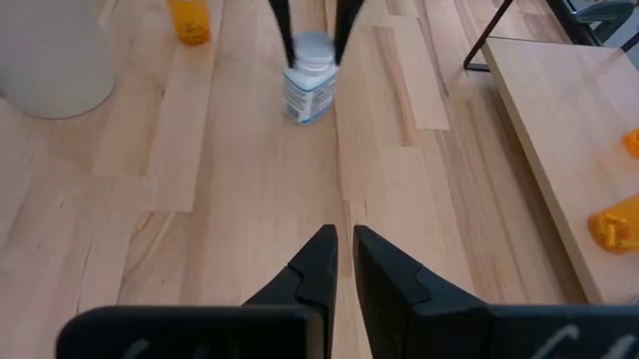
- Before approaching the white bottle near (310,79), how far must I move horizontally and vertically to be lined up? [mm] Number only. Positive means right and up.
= (-18, 40)
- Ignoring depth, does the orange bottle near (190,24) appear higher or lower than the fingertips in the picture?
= higher
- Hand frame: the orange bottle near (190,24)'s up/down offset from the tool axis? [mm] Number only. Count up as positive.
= 95
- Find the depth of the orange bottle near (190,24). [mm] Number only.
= 359
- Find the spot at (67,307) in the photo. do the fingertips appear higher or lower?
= higher
